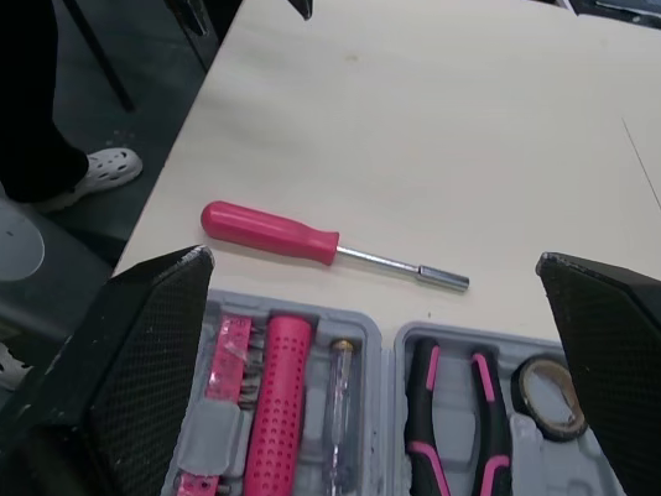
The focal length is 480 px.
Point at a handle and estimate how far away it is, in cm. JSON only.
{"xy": [230, 223], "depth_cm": 29.3}
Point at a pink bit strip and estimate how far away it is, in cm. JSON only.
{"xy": [417, 448], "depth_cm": 22.8}
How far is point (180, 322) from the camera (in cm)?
8.3
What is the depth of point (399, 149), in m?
0.388
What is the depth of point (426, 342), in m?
0.266
